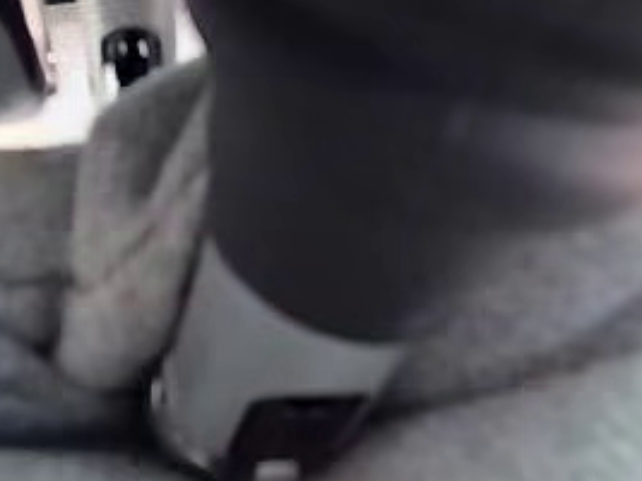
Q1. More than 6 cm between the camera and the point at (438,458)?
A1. Yes

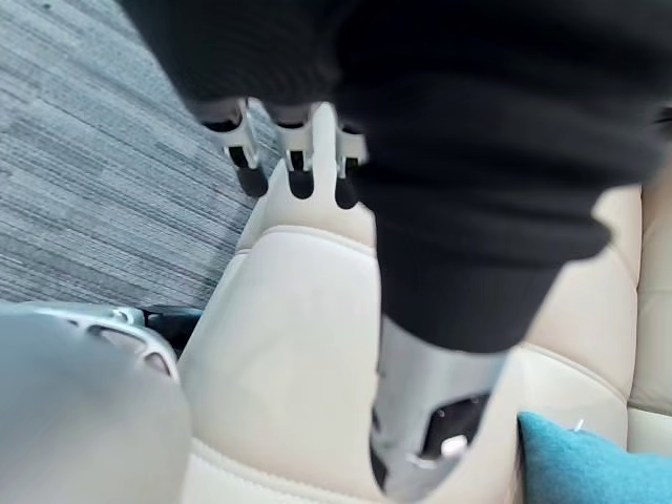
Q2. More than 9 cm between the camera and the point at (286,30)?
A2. No

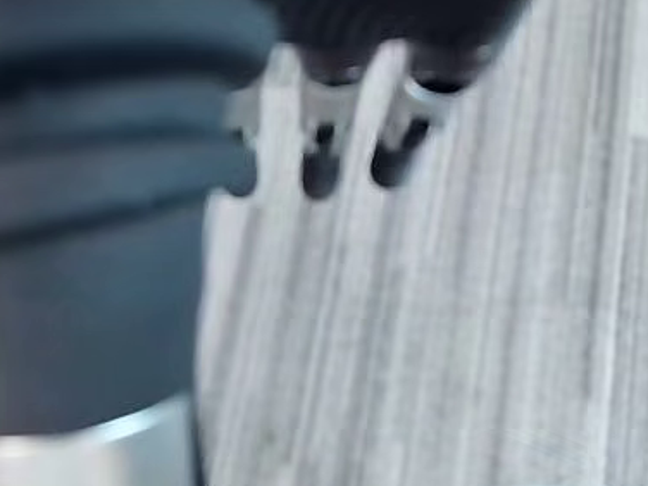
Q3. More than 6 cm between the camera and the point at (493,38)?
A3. Yes

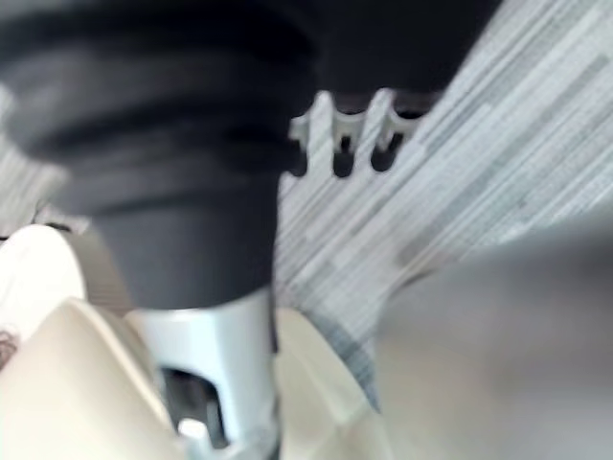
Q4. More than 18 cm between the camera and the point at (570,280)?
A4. No

